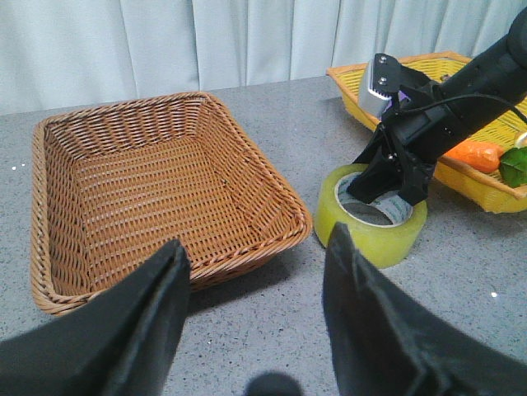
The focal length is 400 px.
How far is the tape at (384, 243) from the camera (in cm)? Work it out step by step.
Real size: about 10.5 cm
Opposite edges: (320, 192), (413, 242)
Apparent size = sqrt((413 - 320)^2 + (242 - 192)^2) = 106 px
Depth = focal length * real size / apparent size = 400 * 10.5 / 106 = 39.6 cm
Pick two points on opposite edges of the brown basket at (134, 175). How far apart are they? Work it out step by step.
Real size: about 24.1 cm
Opposite edges: (32, 219), (278, 174)
Apparent size = sqrt((278 - 32)^2 + (219 - 174)^2) = 250 px
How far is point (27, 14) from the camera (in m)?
0.616
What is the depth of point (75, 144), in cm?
55.2
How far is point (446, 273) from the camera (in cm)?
41.4
